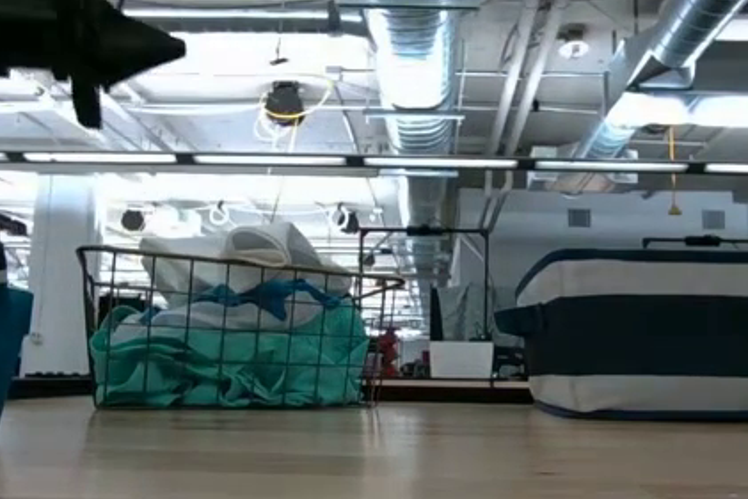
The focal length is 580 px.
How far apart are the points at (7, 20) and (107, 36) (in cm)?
6.8
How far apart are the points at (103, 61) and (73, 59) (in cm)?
2.3
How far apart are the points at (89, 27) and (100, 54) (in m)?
0.020
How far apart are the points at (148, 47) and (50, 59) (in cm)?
7.6
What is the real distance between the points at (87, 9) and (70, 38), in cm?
2.8
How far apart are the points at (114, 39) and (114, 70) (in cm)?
3.0
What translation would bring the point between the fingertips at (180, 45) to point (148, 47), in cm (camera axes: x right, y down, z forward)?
-1.7, 1.3, -2.5
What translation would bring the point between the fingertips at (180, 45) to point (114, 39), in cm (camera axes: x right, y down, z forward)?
-3.5, 1.6, -4.5
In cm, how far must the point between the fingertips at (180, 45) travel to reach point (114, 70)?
6.1
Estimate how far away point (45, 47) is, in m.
0.462
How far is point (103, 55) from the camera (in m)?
0.483
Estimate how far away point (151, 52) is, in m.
0.506
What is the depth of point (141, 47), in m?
0.495
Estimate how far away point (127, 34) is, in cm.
49.2
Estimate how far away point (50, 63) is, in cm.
47.7
